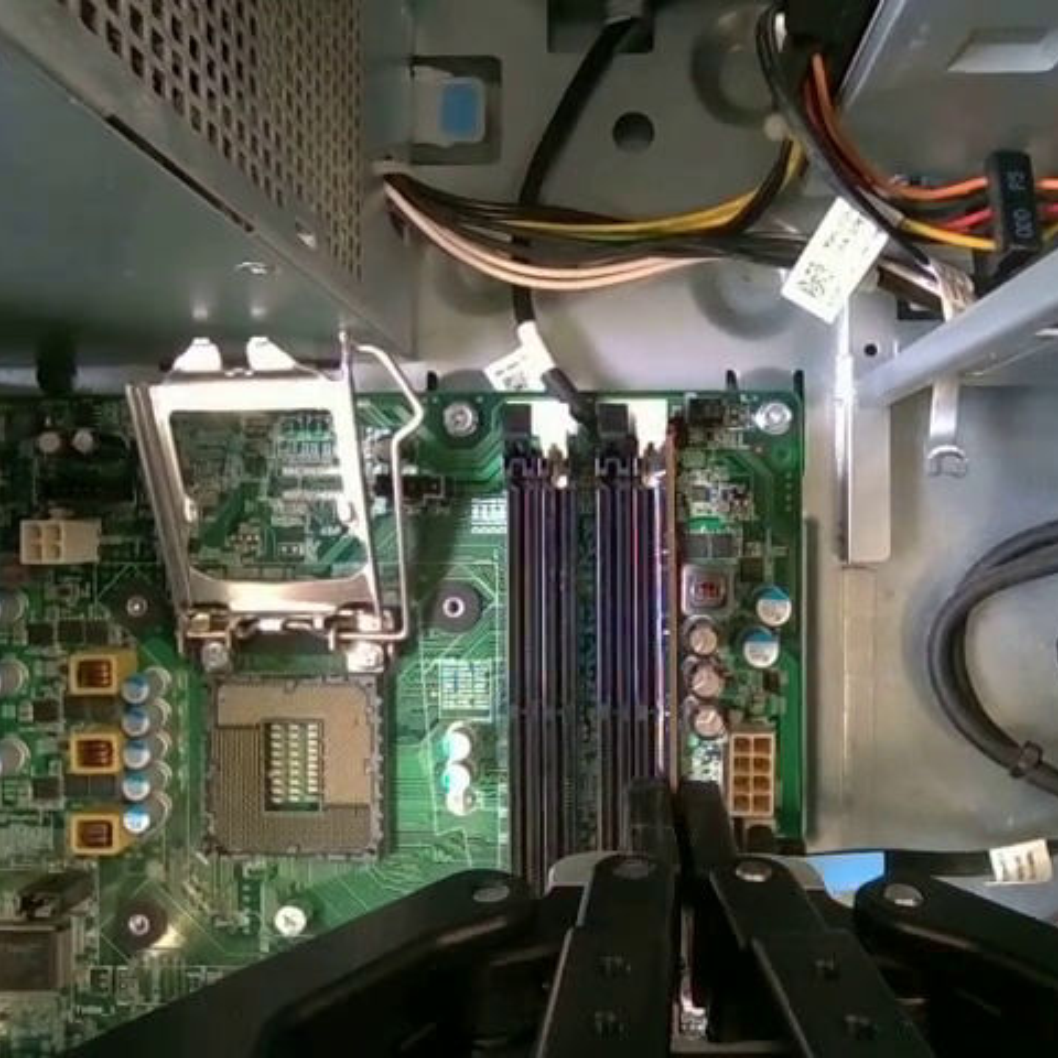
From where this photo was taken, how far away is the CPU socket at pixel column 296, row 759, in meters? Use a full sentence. Along the camera's viewing axis, the CPU socket at pixel column 296, row 759 is 0.202 meters out.
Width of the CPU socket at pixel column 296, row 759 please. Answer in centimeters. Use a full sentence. The span of the CPU socket at pixel column 296, row 759 from edge to edge is 4.0 centimeters.
